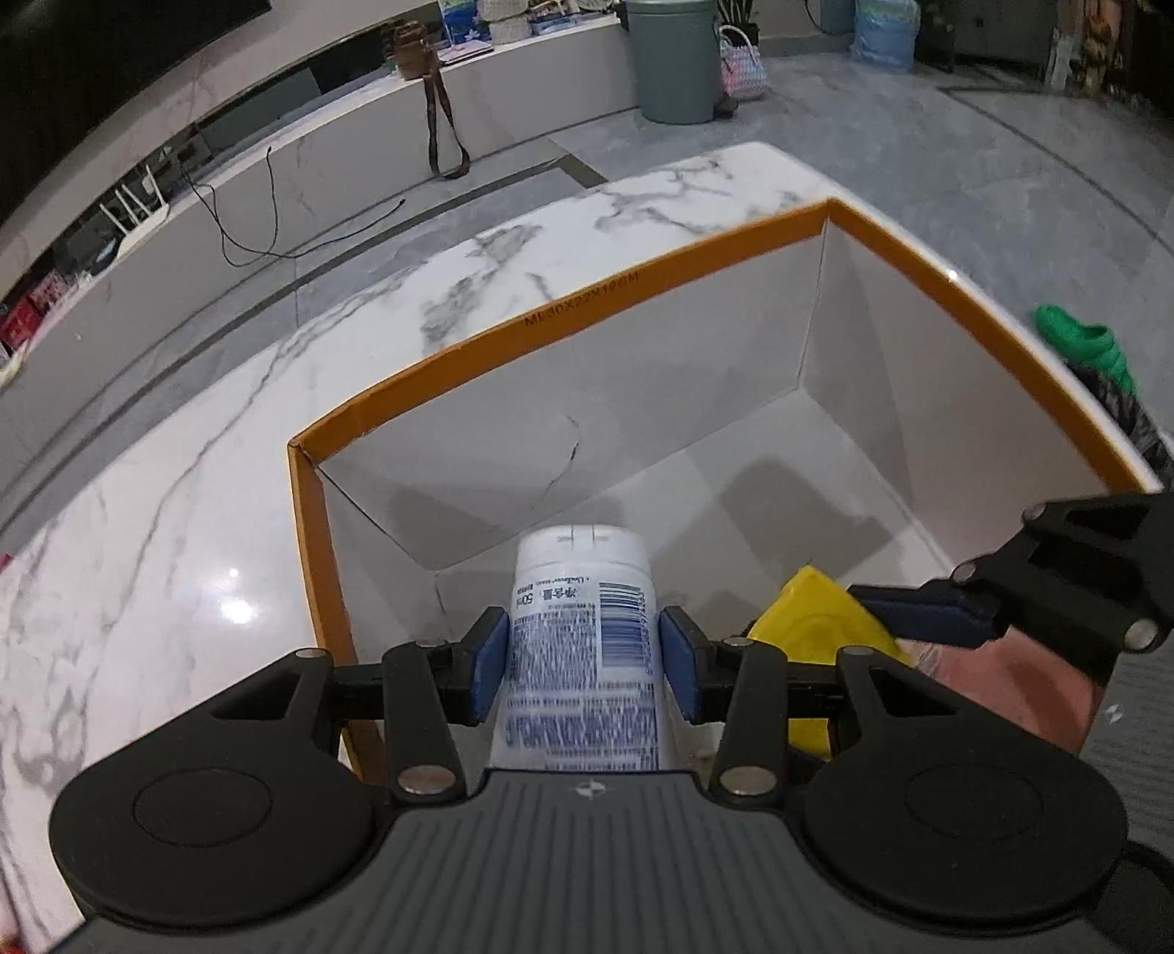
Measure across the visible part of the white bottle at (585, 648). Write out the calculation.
Physical size: about 3.5 cm
Endpoints: (509, 648), (660, 648)
Apparent size = 660 - 509 = 151 px
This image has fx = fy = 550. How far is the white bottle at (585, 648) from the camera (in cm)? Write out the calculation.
Depth = focal length * physical size / apparent size = 550 * 3.5 / 151 = 12.7 cm
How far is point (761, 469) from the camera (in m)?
0.234
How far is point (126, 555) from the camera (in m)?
0.289
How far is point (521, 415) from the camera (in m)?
0.184
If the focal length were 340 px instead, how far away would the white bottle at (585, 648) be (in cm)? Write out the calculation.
Depth = focal length * physical size / apparent size = 340 * 3.5 / 151 = 7.9 cm
